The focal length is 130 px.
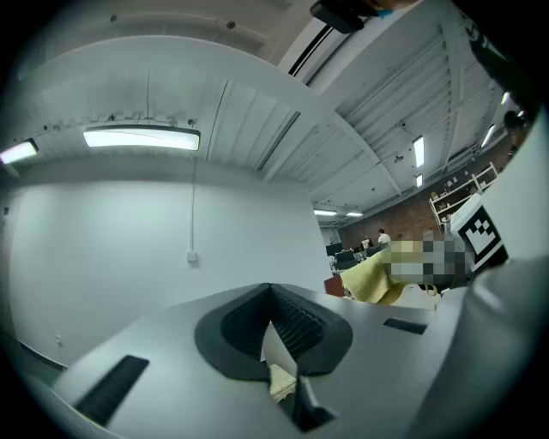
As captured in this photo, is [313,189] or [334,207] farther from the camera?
[334,207]

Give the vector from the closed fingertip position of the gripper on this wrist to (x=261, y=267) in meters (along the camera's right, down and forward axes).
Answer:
(-0.130, 0.457, 1.265)

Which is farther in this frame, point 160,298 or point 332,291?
point 332,291

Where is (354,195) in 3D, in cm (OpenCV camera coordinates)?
(244.0, -73.7, 343.6)

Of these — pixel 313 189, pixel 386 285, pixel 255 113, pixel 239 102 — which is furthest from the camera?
pixel 313 189

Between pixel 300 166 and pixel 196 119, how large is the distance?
1619 mm

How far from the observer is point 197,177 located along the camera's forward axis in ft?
4.47

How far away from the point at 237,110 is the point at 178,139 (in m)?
0.63

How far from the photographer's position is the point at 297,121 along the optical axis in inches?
49.32

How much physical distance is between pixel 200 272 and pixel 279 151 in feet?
5.62

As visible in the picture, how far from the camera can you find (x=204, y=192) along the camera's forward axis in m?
1.35

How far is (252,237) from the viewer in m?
1.46

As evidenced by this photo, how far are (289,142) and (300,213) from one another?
1.05m

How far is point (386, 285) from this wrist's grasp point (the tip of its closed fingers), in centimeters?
20.5

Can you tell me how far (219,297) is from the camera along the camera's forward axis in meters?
0.08

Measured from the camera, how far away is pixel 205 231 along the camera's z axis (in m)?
1.21

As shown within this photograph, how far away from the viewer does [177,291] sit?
891 millimetres

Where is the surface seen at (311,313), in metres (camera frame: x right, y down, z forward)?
(0.023, 0.053, 0.063)

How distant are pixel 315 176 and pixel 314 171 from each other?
5.86 inches

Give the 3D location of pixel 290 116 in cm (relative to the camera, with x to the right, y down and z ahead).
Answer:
(19.9, -115.3, 119.4)

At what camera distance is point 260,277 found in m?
1.32

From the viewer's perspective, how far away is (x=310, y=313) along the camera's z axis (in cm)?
6.4

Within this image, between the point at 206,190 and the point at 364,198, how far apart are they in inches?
177.32

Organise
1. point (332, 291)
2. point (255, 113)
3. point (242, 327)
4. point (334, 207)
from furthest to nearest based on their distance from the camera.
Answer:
point (334, 207) > point (332, 291) > point (255, 113) > point (242, 327)

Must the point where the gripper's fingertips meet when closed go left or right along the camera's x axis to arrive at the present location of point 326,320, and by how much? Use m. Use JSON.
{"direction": "right", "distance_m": 0.020}

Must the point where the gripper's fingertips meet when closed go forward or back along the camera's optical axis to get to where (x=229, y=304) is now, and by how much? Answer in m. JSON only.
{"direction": "back", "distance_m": 0.038}

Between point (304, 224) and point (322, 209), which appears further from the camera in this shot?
point (322, 209)
